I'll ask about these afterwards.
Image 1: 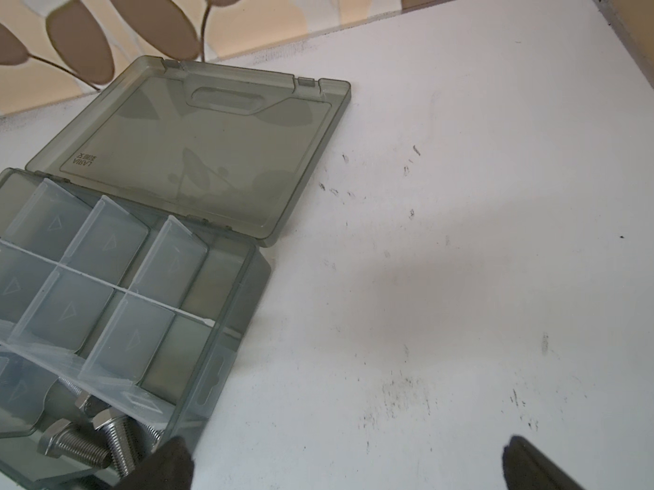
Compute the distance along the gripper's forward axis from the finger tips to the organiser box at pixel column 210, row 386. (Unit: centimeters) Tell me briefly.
Approx. 11.1 centimeters.

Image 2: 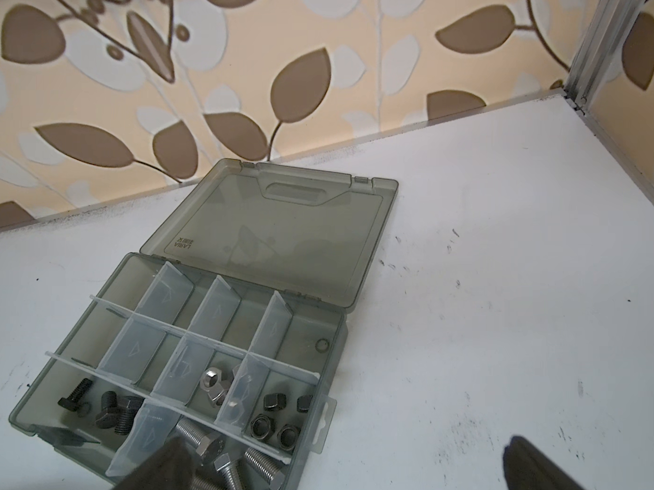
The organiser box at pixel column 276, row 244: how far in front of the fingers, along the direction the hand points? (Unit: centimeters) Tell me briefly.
33.3 centimeters or so.

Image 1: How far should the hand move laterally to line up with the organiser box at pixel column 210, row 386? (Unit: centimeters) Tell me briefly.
Something like 9.9 centimeters left.

